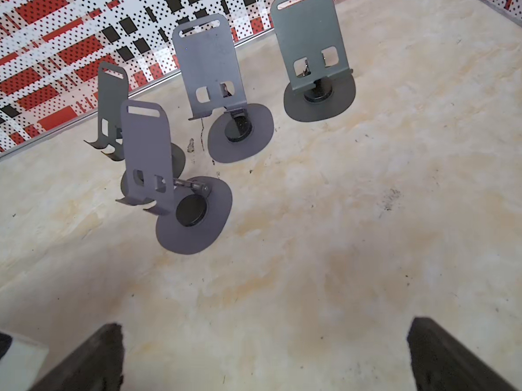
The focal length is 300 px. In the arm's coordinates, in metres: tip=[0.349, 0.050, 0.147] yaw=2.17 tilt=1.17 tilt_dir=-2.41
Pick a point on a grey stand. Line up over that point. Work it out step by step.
Grey stand: pixel (306, 108)
Where the gripper would land: (329, 390)
Gap right in the image ~ 0.013 m (as if seen from straight overhead; perspective puts the point's pixel left of the landing spot)
Gap up in the image ~ 0.248 m
Image right, in the arm's axes = (cos(yaw), sin(yaw)) = (cos(2.17), sin(2.17)) = (-0.564, 0.826)
Image up, in the arm's axes = (-sin(yaw), cos(yaw)) = (-0.826, -0.564)
Move = gap right * image right + gap up * image up = 0.013 * (-0.564, 0.826) + 0.248 * (-0.826, -0.564) = (-0.212, -0.129) m
New position = tip + move = (0.349, 0.050) + (-0.212, -0.129) = (0.137, -0.079) m
Distance to move = sqrt((-0.212)**2 + (-0.129)**2) = 0.248 m
Lined up before the move (within 0.02 m)? 0.248 >= 0.02, so no
